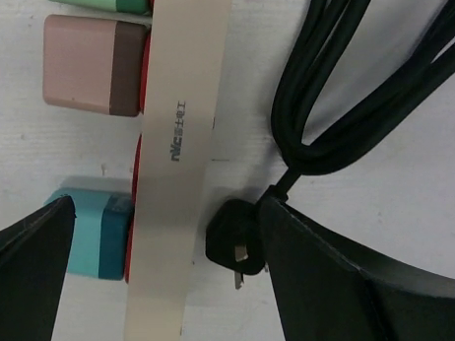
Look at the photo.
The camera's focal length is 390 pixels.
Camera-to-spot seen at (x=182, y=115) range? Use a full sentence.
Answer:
The spot seen at (x=182, y=115) is at a depth of 15.2 centimeters.
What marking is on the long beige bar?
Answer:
Small dark printed lettering
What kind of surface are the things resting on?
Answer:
They are resting on a pale, whitish flat surface.
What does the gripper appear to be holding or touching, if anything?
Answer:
Nothing is clearly held; its fingers are open
